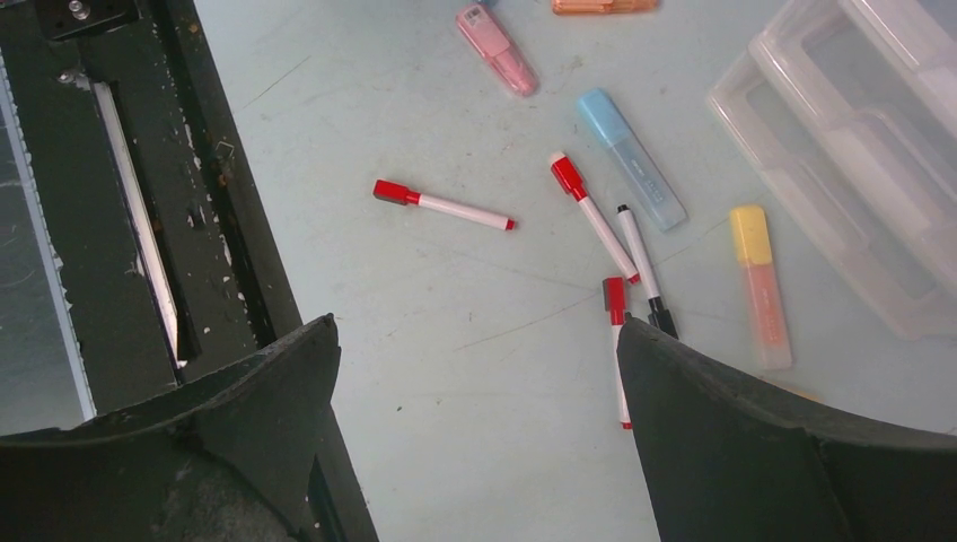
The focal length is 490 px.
Query: From the camera's angle, does the red-capped marker at [563, 168] head right if it's pushed away from the red marker at [393, 192]?
Result: yes
Query: To drag the red marker at [393, 192] away from the red-capped marker at [563, 168], should I pull it rightward in the picture?
Result: no
